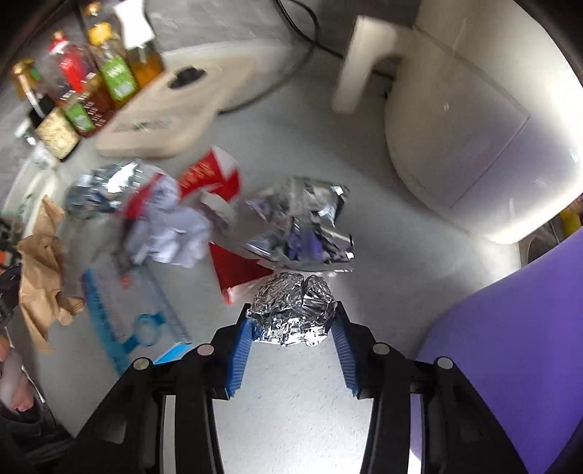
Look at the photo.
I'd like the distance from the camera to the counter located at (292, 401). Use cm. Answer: 12.5 cm
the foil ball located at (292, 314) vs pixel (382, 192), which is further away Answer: pixel (382, 192)
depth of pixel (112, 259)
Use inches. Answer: 5.3 in
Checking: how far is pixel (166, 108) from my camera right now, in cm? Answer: 19.5 cm
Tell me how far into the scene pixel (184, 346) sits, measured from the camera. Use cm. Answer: 12.5 cm
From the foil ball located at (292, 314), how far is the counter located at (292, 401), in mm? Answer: 73 mm
